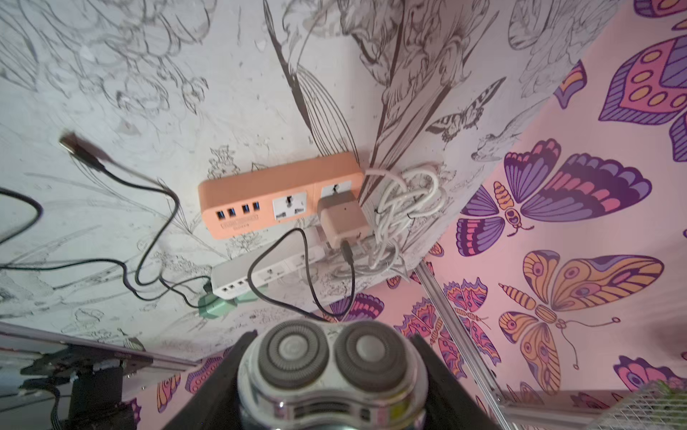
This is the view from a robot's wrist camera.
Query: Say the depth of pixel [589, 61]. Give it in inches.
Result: 12.9 inches
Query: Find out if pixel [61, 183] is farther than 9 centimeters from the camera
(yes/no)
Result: yes
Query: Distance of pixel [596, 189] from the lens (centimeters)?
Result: 36.5 centimeters
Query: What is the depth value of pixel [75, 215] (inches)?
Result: 7.4 inches
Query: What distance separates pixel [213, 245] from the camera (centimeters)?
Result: 29.0 centimeters
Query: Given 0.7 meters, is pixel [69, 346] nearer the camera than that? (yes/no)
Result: yes
